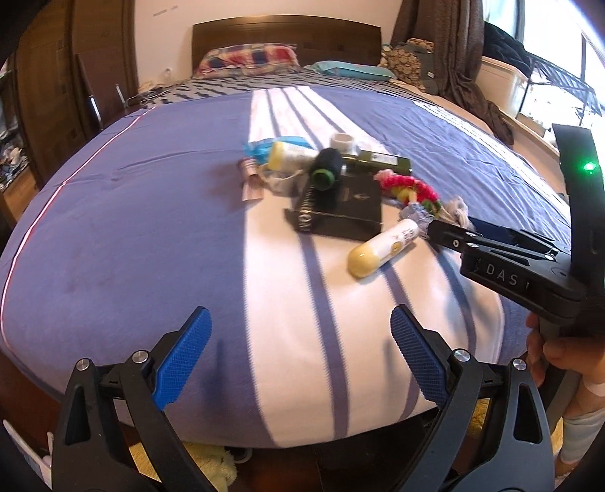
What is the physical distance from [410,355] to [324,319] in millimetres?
61

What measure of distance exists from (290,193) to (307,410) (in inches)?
7.36

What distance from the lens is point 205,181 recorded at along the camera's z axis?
242mm

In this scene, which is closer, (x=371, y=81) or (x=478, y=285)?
(x=478, y=285)

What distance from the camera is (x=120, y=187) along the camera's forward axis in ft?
0.794

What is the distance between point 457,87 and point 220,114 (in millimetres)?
1383

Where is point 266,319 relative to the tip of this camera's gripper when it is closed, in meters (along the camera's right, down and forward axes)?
(-0.023, 0.011, 0.005)

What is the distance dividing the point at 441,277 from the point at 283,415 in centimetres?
14.7

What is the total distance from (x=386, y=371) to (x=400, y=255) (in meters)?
0.088

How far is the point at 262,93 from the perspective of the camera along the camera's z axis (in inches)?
25.10

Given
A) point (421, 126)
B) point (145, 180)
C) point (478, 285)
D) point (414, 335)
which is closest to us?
point (414, 335)

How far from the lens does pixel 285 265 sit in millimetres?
164

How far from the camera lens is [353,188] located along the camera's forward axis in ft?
0.662

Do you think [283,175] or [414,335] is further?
[283,175]

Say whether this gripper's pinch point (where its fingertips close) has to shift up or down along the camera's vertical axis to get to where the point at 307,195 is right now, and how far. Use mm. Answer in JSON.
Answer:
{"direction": "up", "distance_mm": 75}

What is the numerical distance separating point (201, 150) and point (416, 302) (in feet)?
1.090

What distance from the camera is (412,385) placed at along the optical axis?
12.1 cm

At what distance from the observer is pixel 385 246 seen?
15.3 centimetres

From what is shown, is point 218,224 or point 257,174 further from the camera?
point 257,174

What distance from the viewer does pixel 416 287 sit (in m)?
0.150

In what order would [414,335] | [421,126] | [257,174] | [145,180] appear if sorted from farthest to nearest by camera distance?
[421,126]
[145,180]
[257,174]
[414,335]

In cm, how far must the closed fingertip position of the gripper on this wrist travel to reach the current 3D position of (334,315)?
2.3

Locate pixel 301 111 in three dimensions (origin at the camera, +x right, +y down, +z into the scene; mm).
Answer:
(-4, -292, 455)

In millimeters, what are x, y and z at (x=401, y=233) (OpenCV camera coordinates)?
(72, -8, 161)

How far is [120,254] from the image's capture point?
163 mm

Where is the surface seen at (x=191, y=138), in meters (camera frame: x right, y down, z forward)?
(-0.196, -0.184, 0.343)

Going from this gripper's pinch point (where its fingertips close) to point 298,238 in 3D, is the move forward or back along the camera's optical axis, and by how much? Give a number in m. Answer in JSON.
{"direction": "forward", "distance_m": 0.052}
